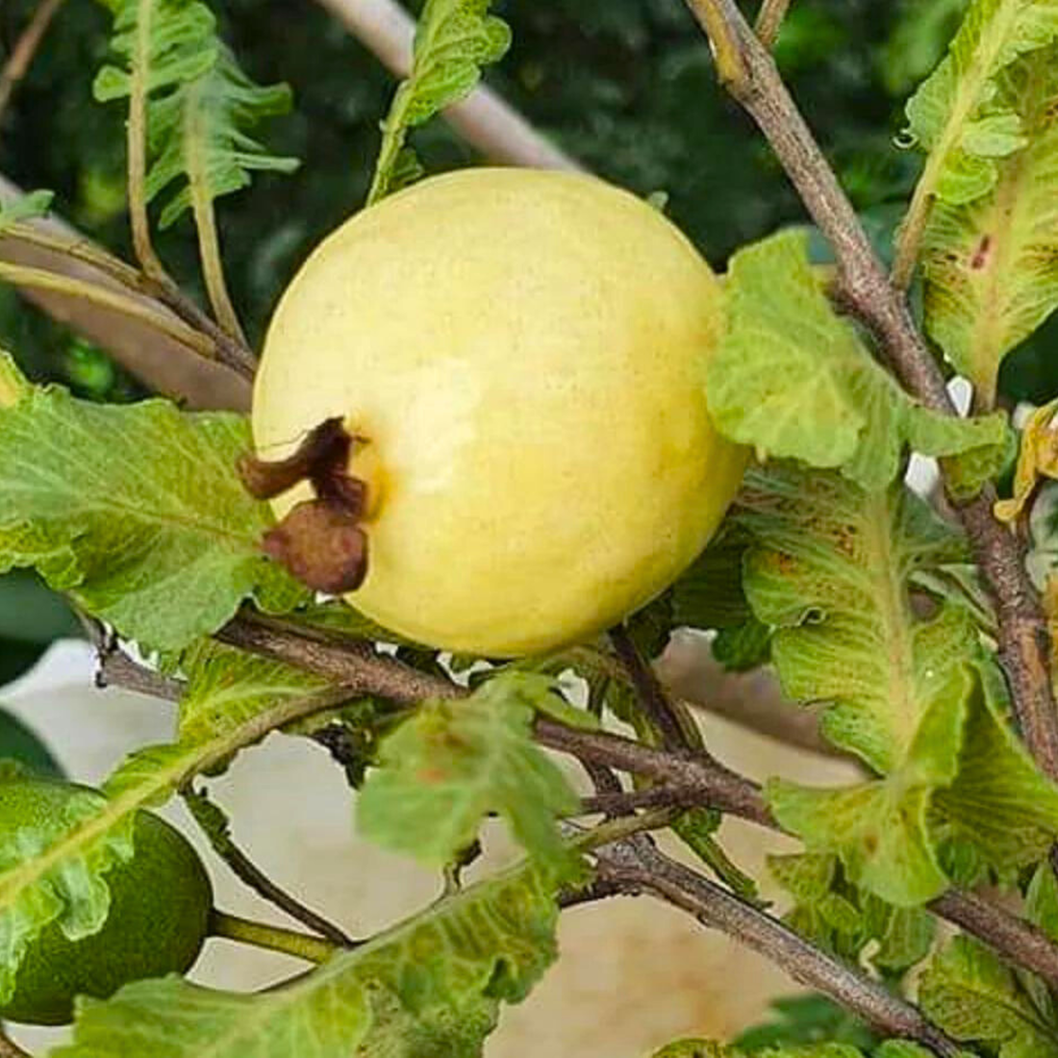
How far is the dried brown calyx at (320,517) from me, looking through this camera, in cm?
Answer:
41.9 cm
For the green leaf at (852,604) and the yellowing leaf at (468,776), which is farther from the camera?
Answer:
the green leaf
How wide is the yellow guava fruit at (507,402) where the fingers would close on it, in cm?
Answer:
6.0 cm
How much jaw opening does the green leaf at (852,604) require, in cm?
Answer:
2.8 cm
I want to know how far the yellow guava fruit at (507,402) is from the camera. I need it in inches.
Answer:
16.4 in
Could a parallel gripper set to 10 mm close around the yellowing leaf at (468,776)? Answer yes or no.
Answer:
no
